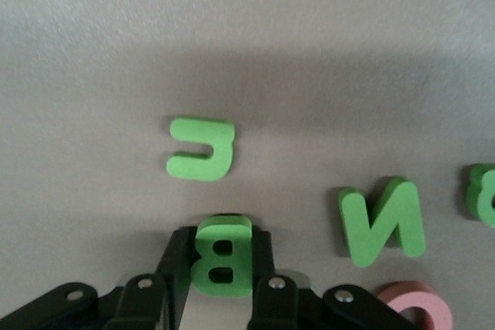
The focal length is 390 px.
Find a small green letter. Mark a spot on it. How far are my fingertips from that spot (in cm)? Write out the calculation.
Where the fingertips would meet: at (220, 268), depth ≈ 16.4 cm
Small green letter: at (396, 211), depth ≈ 15.1 cm
Ahead = object depth − fingertip depth = 15.1 − 16.4 = -1.3 cm
Right of the fingertips ≈ 7.0 cm
Down from the fingertips ≈ -2.7 cm
Total distance = √(ahead² + right² + down²) = √((-1.3)² + 7.0² + (-2.7)²) = 7.6 cm
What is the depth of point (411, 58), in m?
0.15
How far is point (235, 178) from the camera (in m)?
0.16
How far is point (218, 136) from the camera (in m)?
0.14
